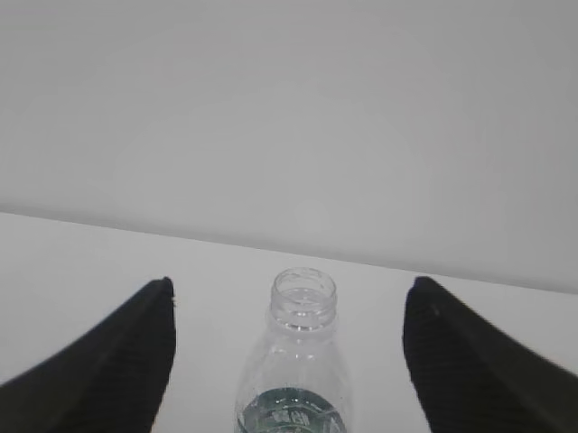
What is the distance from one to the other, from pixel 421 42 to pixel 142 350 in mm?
404

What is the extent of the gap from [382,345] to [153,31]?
0.39 m

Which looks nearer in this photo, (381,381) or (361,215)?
(381,381)

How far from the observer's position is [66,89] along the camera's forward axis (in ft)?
1.69

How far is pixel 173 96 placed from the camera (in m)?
0.49

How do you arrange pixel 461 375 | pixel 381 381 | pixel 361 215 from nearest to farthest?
pixel 461 375
pixel 381 381
pixel 361 215

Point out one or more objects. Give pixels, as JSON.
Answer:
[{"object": "Yibao mineral water", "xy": [293, 379]}]

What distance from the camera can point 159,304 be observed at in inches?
4.10

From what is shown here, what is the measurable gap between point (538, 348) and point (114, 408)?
433 mm

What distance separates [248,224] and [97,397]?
48.1 centimetres

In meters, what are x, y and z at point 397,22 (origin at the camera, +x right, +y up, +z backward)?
(0.099, 0.166, -0.415)

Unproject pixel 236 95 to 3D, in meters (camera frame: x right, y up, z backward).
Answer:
(-0.059, 0.114, -0.479)

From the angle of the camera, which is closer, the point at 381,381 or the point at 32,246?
the point at 381,381

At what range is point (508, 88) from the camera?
16.79 inches

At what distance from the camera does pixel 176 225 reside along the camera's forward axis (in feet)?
1.89

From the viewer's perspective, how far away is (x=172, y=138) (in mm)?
519

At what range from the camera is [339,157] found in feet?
1.61

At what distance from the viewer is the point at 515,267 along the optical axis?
51.1cm
